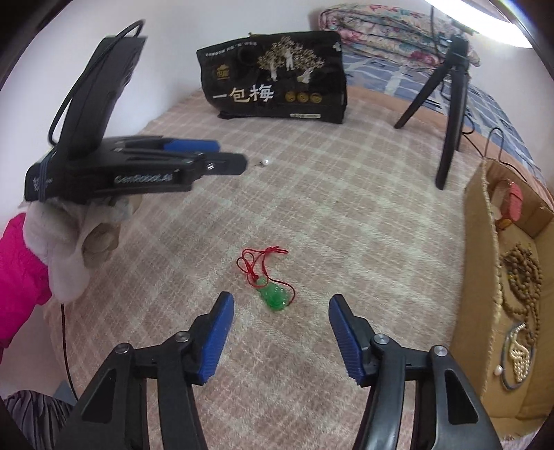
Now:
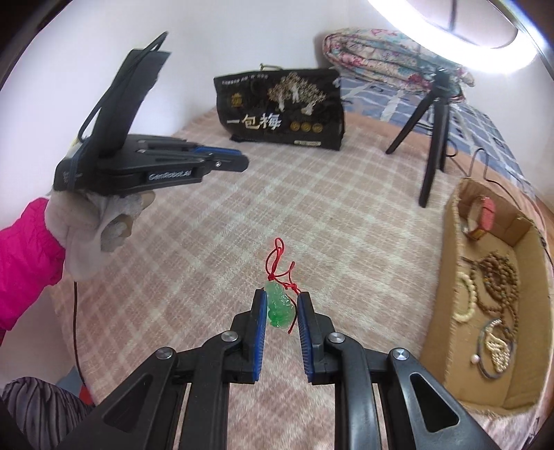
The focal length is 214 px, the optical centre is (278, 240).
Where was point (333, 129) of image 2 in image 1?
[334, 99]
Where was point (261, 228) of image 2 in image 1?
[251, 216]
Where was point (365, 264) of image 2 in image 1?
[380, 259]
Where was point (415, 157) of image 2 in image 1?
[426, 133]
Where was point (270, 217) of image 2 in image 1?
[263, 202]
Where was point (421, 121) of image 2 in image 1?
[429, 97]
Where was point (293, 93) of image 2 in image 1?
[286, 60]
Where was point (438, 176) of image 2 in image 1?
[455, 154]
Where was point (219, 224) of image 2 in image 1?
[202, 213]
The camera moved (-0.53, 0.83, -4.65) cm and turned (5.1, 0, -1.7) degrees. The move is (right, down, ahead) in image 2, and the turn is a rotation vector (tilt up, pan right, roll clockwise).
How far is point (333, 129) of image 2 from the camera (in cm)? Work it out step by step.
In image 1: (334, 99)
Lens distortion: too large to triangulate
Depth ~ 30.6 cm
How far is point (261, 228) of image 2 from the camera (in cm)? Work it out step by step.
In image 1: (251, 216)
Lens distortion: small
Corrected for the turn = (251, 216) rotated by (-5.1, 0, 1.7) degrees = (252, 234)
Disparity in x = 252 - 261 = -9 px, too small to triangulate
Depth ~ 25.3 cm
